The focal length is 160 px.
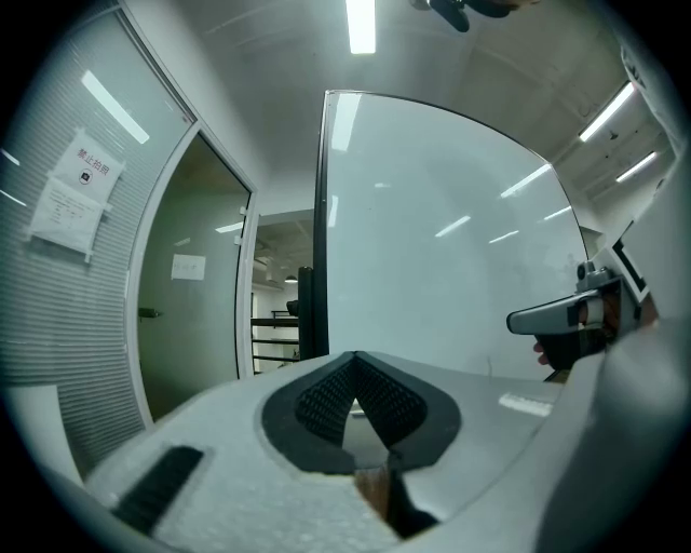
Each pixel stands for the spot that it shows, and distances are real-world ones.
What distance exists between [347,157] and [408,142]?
0.527 feet

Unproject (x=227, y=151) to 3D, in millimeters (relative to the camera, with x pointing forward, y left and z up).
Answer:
(1015, 1045, 1069)

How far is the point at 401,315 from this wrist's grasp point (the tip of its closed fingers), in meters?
0.138

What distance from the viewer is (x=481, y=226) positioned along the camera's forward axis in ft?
0.877

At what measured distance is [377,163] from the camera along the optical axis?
0.279 m

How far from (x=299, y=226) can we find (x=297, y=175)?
0.877 metres

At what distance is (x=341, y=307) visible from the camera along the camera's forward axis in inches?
8.91

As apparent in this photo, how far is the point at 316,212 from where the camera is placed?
25.0 centimetres

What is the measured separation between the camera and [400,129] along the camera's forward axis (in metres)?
0.308

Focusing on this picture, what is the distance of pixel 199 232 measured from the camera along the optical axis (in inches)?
37.03

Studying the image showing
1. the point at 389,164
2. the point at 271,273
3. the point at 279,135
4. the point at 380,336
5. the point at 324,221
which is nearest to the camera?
the point at 380,336

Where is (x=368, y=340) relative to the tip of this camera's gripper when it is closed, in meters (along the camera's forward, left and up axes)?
(0.110, -0.021, -0.040)

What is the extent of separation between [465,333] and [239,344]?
65.08 inches

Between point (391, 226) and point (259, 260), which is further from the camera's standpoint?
point (259, 260)

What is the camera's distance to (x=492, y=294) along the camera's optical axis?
242 millimetres

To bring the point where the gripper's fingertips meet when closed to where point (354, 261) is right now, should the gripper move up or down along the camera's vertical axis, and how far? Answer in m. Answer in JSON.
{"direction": "up", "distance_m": 0.073}

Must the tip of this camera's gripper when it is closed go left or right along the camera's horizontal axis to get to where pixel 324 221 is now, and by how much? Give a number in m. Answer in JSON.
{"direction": "left", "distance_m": 0.045}

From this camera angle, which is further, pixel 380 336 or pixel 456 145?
pixel 456 145

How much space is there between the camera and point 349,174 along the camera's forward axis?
27.0cm

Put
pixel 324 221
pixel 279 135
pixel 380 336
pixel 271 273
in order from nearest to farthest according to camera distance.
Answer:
1. pixel 380 336
2. pixel 324 221
3. pixel 279 135
4. pixel 271 273

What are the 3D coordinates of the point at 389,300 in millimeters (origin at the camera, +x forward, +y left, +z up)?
(232, -60, -38)

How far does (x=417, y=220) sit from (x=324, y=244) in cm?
16.2

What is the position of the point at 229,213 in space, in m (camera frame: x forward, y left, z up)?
(1.246, 1.082, 0.564)

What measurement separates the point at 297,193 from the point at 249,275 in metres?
1.025

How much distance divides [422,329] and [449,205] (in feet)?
0.774

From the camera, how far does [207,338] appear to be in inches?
38.29

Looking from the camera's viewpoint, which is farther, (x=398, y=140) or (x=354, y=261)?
(x=398, y=140)
